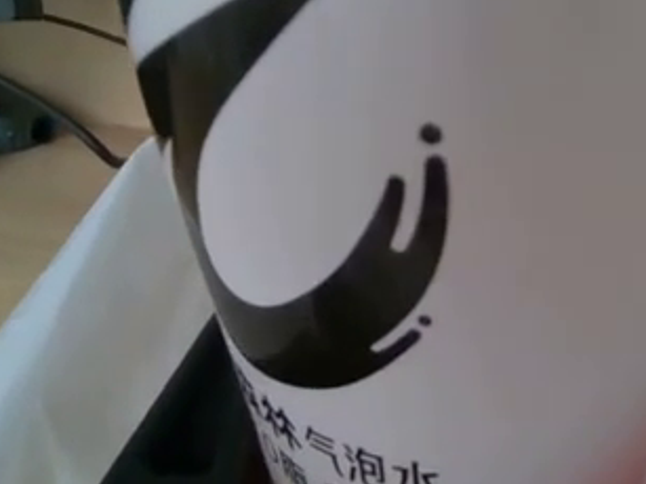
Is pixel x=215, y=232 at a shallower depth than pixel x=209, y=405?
yes
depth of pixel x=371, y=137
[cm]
5.1 centimeters
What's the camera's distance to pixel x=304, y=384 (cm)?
6.6 centimeters
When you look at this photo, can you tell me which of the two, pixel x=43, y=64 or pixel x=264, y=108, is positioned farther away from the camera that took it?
pixel x=43, y=64
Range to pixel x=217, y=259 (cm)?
6.5 centimeters
